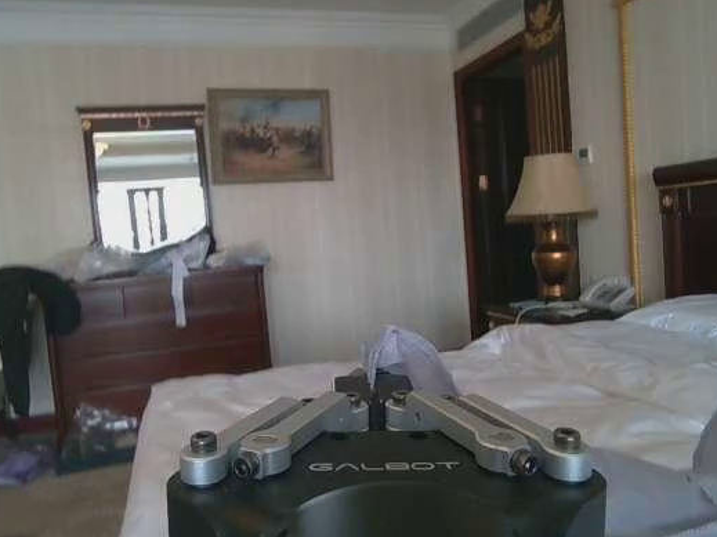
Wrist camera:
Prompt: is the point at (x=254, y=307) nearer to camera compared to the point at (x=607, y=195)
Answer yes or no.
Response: No

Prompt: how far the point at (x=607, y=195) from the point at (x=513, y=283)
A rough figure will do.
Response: 1.4 metres

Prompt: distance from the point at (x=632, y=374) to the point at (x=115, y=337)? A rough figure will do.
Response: 2.5 metres

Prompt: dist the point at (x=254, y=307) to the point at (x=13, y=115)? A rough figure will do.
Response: 1.8 metres

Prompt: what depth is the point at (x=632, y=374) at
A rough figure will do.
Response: 1.3 metres

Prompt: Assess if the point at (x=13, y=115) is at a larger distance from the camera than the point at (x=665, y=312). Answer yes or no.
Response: Yes

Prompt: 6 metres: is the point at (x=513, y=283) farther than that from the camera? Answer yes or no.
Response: No

